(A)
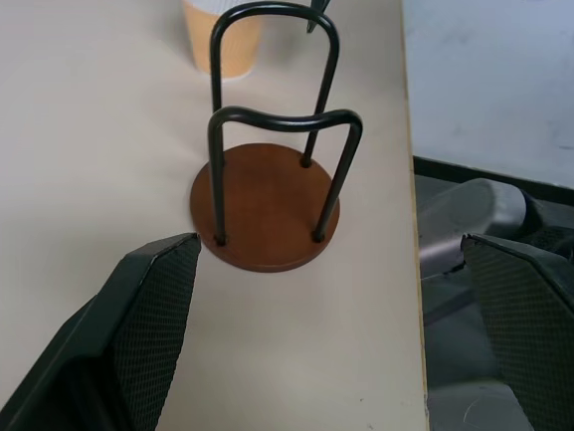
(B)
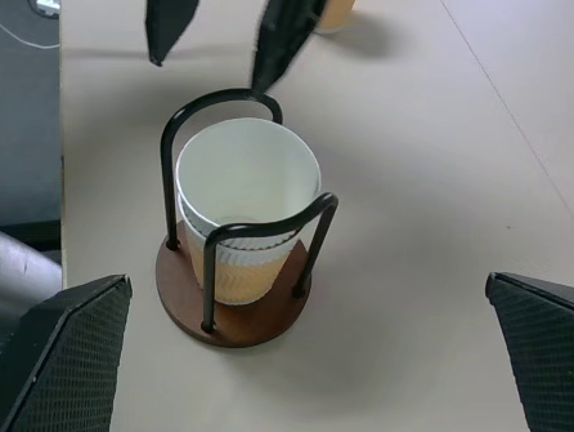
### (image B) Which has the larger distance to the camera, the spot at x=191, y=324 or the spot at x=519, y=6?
the spot at x=519, y=6

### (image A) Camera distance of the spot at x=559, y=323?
~66 millimetres

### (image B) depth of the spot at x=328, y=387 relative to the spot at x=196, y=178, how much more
~48 millimetres

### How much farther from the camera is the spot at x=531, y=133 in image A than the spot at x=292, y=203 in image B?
639 millimetres

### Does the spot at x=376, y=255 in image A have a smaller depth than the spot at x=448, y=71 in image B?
yes

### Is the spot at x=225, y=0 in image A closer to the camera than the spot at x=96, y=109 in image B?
yes

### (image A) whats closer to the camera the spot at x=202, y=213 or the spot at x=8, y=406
the spot at x=8, y=406

